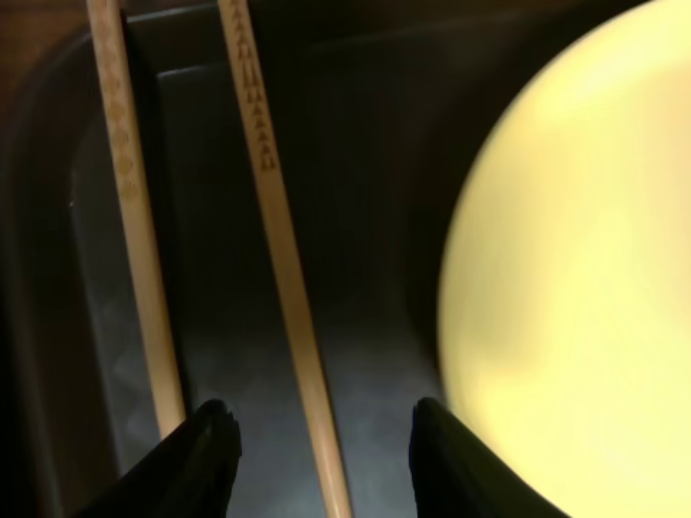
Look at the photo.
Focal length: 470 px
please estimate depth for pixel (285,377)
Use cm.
Roughly 13.6 centimetres.
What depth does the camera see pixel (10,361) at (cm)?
Its depth is about 12.3 centimetres.
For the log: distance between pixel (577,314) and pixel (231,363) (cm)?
Best guess: 10.2 centimetres.
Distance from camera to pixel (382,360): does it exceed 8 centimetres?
yes
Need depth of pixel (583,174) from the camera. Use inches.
That's 5.4 inches.
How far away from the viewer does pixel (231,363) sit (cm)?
About 13.5 centimetres.
